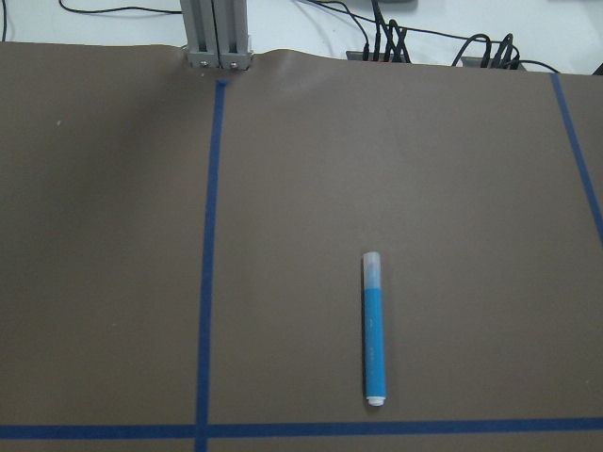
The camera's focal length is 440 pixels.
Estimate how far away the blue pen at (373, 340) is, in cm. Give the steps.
Physical span ≈ 13.5 cm
Edges: (369, 252), (376, 405)
Span in pixels = sqrt((376 - 369)^2 + (405 - 252)^2) = 153 px
Distance = focal length * physical span / span in pixels = 440 * 13.5 / 153 = 38.8 cm
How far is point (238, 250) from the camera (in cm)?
42.2
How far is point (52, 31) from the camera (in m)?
0.641
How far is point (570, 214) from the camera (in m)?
0.450
